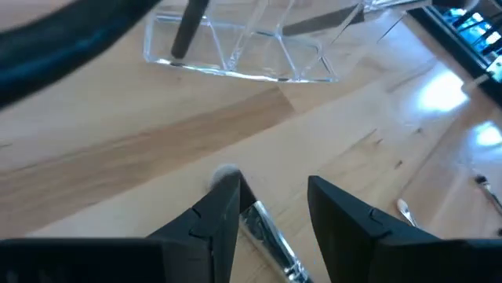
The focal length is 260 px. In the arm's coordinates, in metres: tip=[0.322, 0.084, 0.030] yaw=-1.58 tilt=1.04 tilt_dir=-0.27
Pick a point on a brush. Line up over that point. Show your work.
Brush: pixel (260, 230)
Where the gripper would land: (241, 218)
Offset right in the image ≈ 0.012 m
Offset up in the image ≈ -0.005 m
Image right, in the arm's axes = (cos(yaw), sin(yaw)) = (cos(-1.58), sin(-1.58)) = (-0.009, -1.000)
Image up, in the arm's axes = (-sin(yaw), cos(yaw)) = (1.000, -0.009)
Move = offset right × image right + offset up × image up = 0.012 × (-0.009, -1.000) + (-0.005) × (1.000, -0.009) = (-0.005, -0.012) m
Target = tip + move = (0.322, 0.084) + (-0.005, -0.012) = (0.317, 0.072) m
Length of the move = √((-0.005)² + (-0.012)²) = 0.013 m
Lined up before the move (within 0.02 m)? 0.013 < 0.02, so yes
